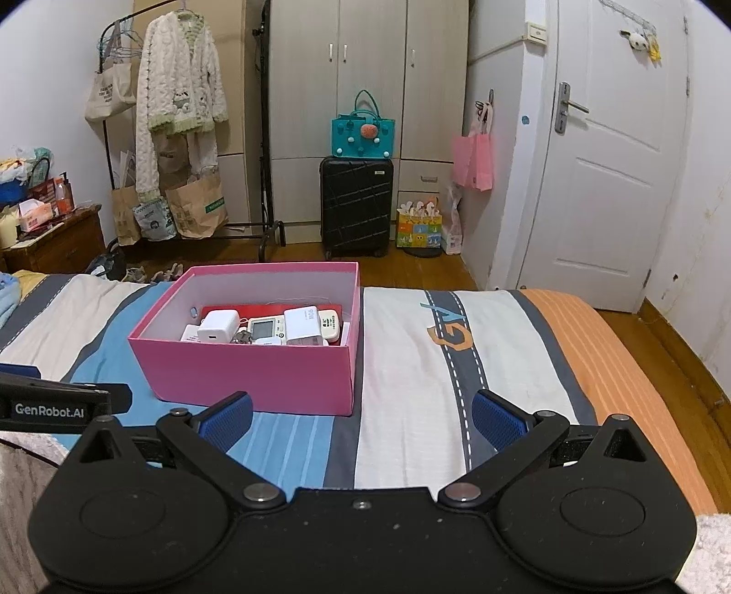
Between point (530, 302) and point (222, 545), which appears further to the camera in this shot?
point (530, 302)

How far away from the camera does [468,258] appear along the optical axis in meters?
1.74

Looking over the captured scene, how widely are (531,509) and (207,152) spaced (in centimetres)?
195.1

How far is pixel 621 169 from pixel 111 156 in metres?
2.60

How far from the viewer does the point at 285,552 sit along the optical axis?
0.04 m

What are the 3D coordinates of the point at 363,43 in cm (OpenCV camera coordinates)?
(0.4, -137.6, 131.2)

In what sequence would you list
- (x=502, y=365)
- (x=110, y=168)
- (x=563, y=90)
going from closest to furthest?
(x=502, y=365)
(x=563, y=90)
(x=110, y=168)

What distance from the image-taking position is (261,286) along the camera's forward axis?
0.53m

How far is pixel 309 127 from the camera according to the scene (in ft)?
5.07

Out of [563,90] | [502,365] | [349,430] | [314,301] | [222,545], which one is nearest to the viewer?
[222,545]

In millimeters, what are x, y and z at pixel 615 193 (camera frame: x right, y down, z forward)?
(1128, -542, 1130)

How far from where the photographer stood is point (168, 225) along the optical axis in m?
1.53

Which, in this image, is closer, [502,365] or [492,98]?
[502,365]

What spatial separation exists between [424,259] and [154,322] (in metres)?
1.57

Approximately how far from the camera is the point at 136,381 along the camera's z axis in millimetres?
432

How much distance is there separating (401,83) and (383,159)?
1.510ft

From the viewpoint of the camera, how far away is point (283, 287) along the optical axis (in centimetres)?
52.8

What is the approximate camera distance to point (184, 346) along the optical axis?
0.34 m

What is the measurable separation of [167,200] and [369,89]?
46.49 inches

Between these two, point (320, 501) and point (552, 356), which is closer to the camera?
point (320, 501)

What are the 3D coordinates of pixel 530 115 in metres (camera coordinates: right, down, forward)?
(0.647, -0.767, 1.025)

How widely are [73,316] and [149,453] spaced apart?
2.493 feet

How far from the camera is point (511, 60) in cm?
99.4
